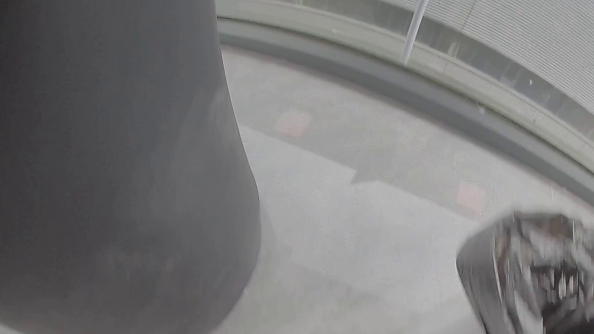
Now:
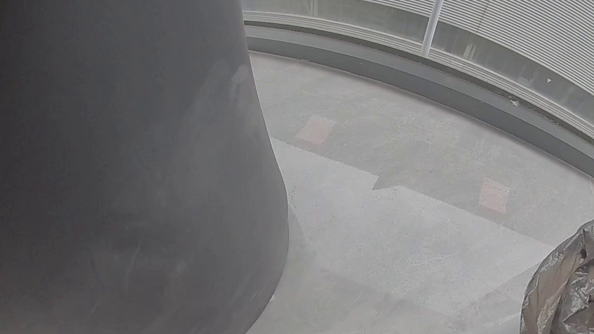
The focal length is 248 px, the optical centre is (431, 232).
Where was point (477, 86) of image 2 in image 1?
[448, 92]
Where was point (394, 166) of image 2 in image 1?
[362, 169]
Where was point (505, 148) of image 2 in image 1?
[471, 154]
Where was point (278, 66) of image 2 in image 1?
[257, 64]
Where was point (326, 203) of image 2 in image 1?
[296, 204]
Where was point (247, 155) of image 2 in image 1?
[224, 167]
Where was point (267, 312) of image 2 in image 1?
[240, 304]
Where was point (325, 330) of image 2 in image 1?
[292, 321]
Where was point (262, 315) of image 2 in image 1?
[235, 306]
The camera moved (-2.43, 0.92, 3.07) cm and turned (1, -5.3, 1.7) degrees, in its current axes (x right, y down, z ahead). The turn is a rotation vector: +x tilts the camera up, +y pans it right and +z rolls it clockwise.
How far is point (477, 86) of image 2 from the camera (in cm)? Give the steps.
Match in image 1: (448, 92)
Lens distortion: too large to triangulate
Depth ≈ 52.0 cm
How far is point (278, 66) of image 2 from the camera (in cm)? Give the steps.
Match in image 1: (257, 64)
Lens distortion: too large to triangulate
Depth ≈ 46.0 cm
